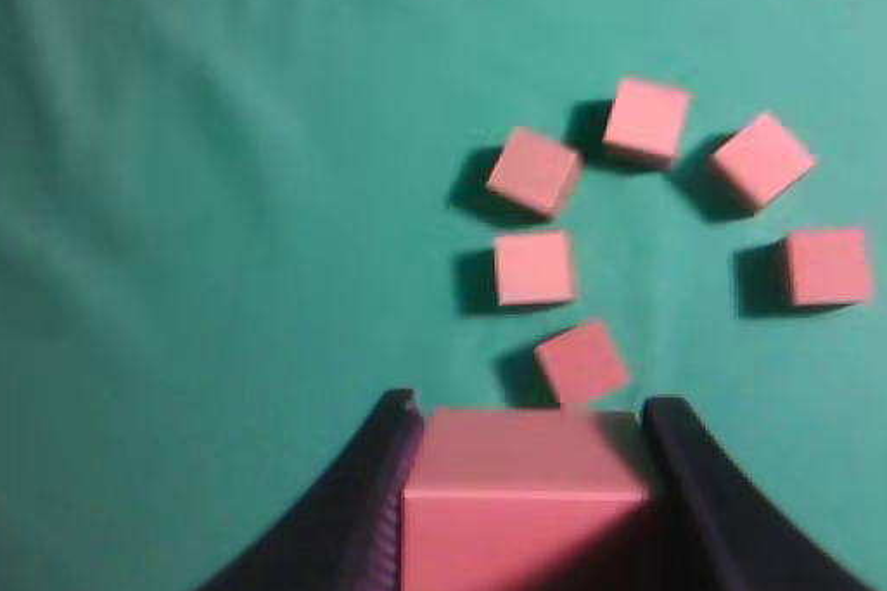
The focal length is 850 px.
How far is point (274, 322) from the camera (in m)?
0.400
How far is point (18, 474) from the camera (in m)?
0.405
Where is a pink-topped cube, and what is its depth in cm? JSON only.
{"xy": [827, 258], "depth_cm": 35.1}
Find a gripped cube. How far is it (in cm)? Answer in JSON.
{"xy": [529, 505], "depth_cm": 9.4}
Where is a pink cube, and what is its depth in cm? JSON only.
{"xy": [761, 159], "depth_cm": 35.7}
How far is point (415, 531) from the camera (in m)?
0.092
